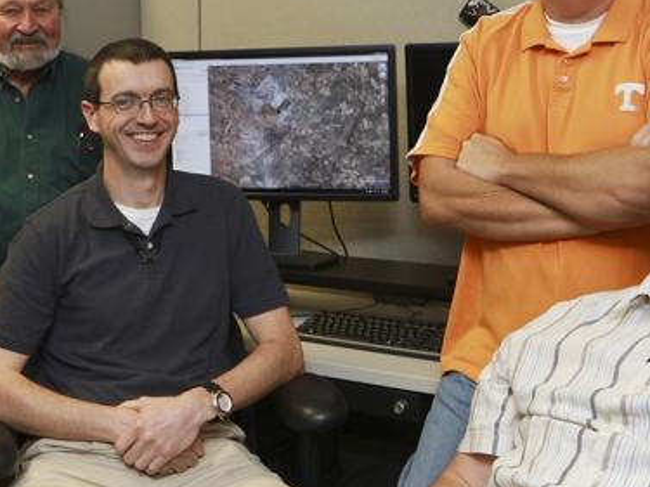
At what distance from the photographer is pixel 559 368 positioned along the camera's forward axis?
5.19 ft

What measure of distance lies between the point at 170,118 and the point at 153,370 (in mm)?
398

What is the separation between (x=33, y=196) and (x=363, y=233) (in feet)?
2.43

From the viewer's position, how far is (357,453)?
2.93 metres

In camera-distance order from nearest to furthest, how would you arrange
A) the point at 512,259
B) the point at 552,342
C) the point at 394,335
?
the point at 552,342
the point at 512,259
the point at 394,335

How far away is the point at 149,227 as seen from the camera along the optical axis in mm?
2082

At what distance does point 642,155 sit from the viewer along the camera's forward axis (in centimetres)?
175

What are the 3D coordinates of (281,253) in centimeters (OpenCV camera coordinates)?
(-9, 2, 269)

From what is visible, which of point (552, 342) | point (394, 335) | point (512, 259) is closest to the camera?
point (552, 342)

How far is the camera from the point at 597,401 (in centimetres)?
151

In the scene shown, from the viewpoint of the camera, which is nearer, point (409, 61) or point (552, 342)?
point (552, 342)

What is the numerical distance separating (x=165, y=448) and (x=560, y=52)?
0.79 m

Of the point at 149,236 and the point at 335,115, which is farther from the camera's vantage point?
the point at 335,115

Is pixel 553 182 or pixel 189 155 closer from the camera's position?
pixel 553 182

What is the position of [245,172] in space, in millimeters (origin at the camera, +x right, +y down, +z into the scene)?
(-161, -142, 2666)

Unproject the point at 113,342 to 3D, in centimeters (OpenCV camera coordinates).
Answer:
(-33, 15, 203)

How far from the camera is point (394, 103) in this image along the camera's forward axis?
2.57 metres

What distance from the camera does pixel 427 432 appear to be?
74.2 inches

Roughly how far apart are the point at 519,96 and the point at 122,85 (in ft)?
1.97

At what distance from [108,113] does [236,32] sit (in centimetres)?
93

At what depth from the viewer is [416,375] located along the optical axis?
215 centimetres

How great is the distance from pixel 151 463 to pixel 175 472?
0.06 metres

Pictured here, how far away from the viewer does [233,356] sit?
2138 millimetres
